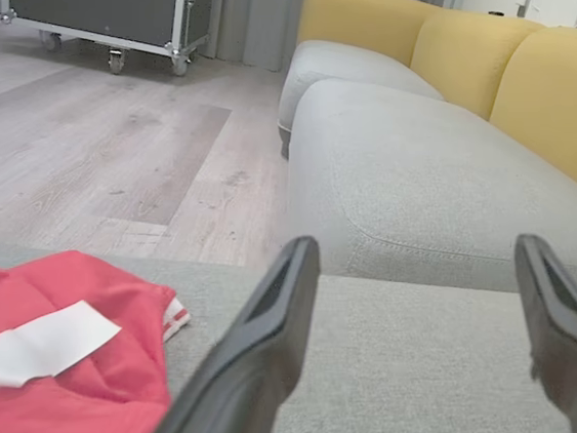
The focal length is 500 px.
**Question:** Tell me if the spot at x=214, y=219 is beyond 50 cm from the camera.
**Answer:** yep

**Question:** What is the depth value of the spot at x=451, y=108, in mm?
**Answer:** 1398

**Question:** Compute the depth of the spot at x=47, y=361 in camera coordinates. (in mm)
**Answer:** 228

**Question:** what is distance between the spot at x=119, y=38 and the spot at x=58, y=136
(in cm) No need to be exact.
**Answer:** 95

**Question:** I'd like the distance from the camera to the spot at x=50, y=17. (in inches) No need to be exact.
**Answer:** 94

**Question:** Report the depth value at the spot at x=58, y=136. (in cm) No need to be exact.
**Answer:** 163

